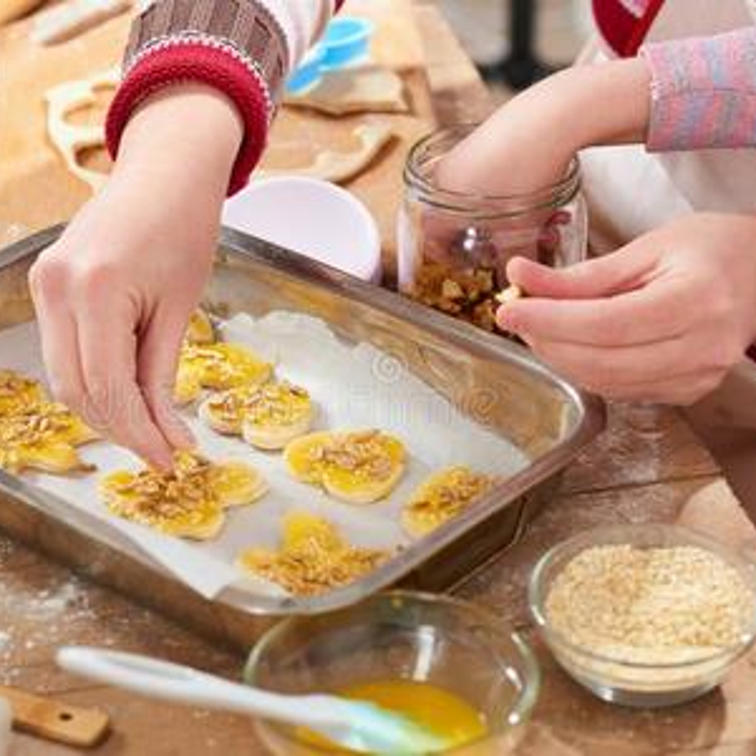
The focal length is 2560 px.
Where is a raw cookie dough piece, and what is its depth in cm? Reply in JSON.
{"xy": [182, 495], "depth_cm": 123.7}
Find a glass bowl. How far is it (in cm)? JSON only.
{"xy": [651, 671], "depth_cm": 107.1}
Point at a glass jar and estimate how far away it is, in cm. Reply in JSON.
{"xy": [480, 233], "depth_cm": 129.3}
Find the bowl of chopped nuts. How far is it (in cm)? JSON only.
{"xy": [646, 611], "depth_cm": 110.6}
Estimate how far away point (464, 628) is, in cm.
110.0
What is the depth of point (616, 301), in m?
1.149
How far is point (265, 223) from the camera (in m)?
1.434
